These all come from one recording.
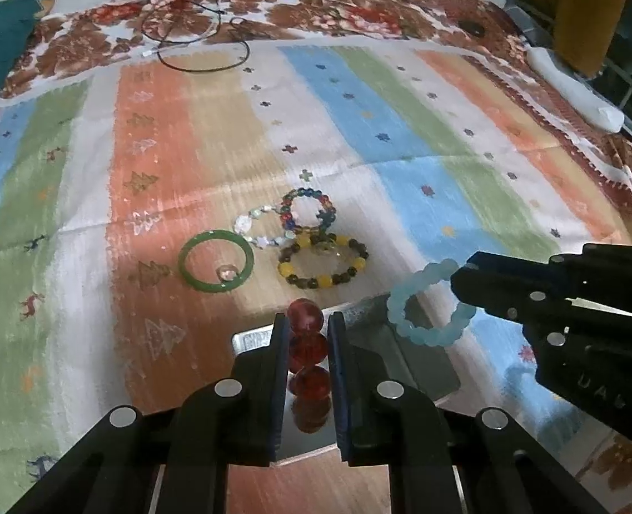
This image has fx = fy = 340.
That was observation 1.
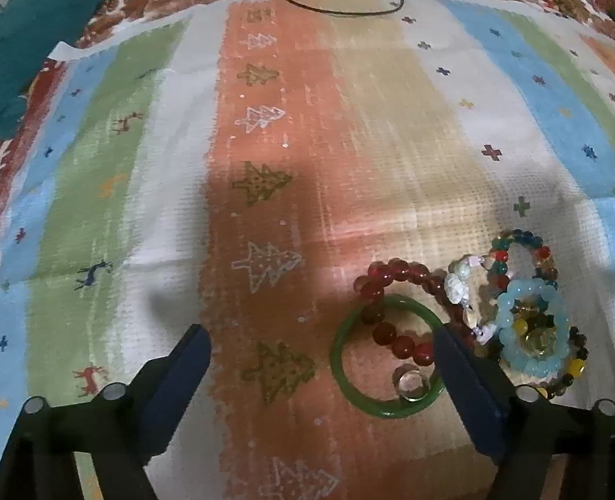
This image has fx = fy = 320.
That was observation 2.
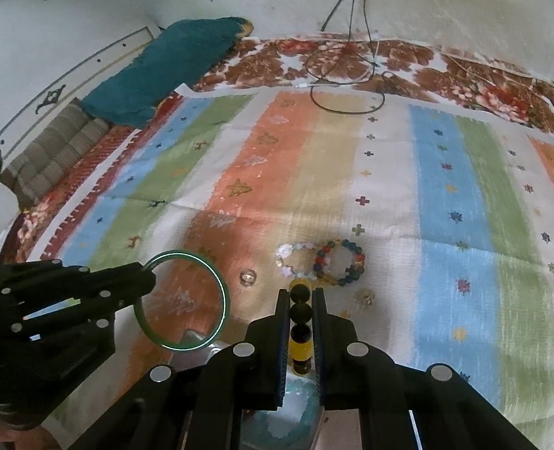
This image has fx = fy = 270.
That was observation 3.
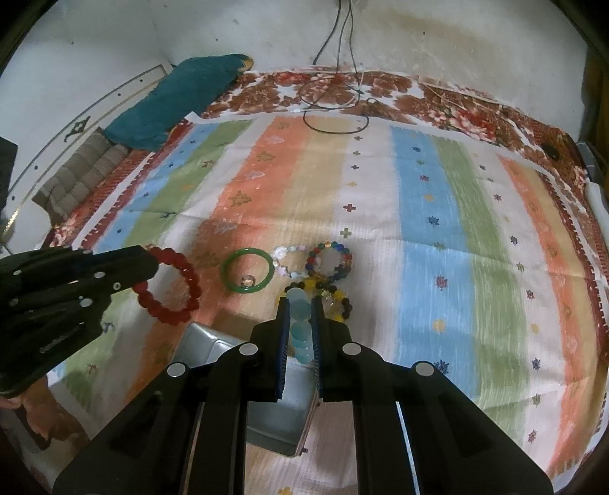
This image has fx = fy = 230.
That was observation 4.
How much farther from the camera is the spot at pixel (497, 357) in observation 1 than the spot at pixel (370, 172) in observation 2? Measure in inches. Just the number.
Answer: 2.7
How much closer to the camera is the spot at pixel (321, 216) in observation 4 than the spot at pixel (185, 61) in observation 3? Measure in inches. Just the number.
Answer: 14.3
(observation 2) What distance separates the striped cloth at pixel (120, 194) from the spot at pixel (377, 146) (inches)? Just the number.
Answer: 8.4
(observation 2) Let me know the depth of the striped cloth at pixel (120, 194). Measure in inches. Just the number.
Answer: 9.1
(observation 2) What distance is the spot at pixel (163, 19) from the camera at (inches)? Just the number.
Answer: 14.5
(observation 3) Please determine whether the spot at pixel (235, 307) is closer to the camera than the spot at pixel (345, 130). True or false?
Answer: True
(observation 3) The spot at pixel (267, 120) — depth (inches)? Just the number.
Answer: 21.2
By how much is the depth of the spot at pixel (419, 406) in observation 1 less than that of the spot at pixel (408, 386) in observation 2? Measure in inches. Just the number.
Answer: 3.7
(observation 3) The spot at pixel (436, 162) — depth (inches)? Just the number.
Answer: 15.7
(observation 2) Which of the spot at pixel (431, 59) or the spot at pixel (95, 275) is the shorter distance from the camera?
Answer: spot at pixel (95, 275)
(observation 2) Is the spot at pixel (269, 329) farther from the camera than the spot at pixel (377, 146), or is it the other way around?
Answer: spot at pixel (377, 146)
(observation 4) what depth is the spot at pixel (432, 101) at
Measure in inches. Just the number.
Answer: 23.2
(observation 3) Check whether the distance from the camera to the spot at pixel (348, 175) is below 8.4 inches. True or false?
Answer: False
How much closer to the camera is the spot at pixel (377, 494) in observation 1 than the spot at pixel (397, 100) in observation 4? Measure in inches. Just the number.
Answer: 15.5
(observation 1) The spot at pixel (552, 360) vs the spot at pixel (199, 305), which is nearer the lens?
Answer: spot at pixel (552, 360)
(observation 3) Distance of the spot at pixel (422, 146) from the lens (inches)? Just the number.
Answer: 16.8
